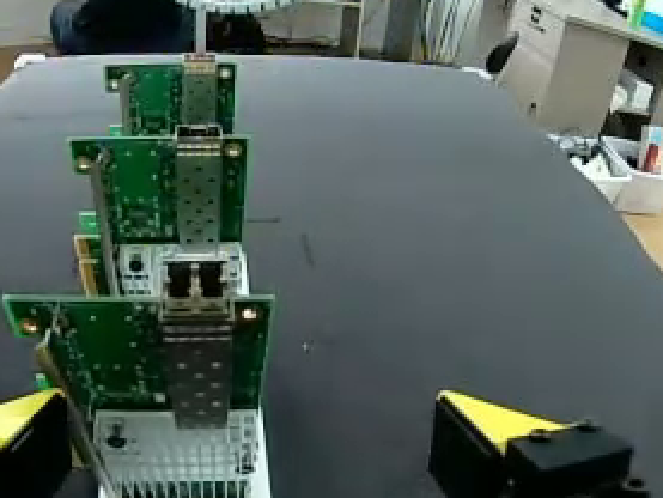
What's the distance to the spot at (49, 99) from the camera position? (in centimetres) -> Roughly 49.4 centimetres.
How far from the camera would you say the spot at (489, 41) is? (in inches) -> Close to 84.2 inches.
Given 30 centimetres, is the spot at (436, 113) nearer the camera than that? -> No
